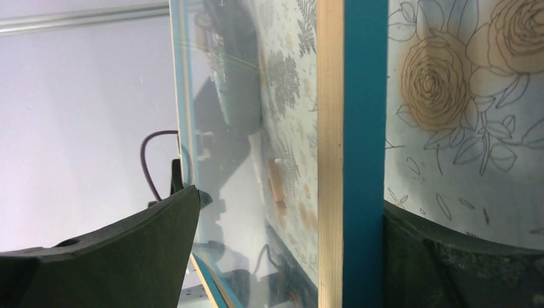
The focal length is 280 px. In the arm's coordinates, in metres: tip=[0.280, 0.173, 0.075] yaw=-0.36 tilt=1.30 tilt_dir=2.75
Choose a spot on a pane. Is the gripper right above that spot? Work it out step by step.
Pane: pixel (244, 41)
Spot straight below the gripper: (391, 163)
Gap right in the picture ~ -0.327 m
Gap up in the picture ~ -0.075 m (measured in the arm's xy plane; from this camera angle, the point appears above the landing spot)
Picture right, in the arm's axes = (cos(yaw), sin(yaw)) = (cos(-0.36), sin(-0.36)) = (0.936, -0.352)
Picture up, in the arm's axes = (-sin(yaw), cos(yaw)) = (0.352, 0.936)
Move = gap right * picture right + gap up * picture up = -0.327 * (0.936, -0.352) + (-0.075) * (0.352, 0.936) = (-0.332, 0.045) m
Target = tip + move = (0.280, 0.173) + (-0.332, 0.045) = (-0.052, 0.218) m
Distance to move = sqrt((-0.332)**2 + 0.045**2) = 0.335 m
Lined up (within 0.02 m)? 0.335 >= 0.02, so no
